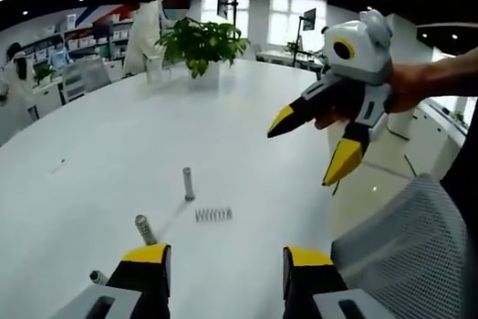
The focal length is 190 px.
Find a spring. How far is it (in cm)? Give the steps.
Position in the image: (220, 214)
Edge pixels: (195, 214), (232, 214)
Size in pixels = 232 − 195 = 37 px
Physical size ≈ 5.4 cm
Distance = focal length × physical size / size in pixels = 190 × 5.4 / 37 = 27.7 cm
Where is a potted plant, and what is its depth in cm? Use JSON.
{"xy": [203, 45], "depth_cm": 66.9}
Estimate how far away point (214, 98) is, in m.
0.704
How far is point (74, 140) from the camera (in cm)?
43.2
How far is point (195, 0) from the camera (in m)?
4.520
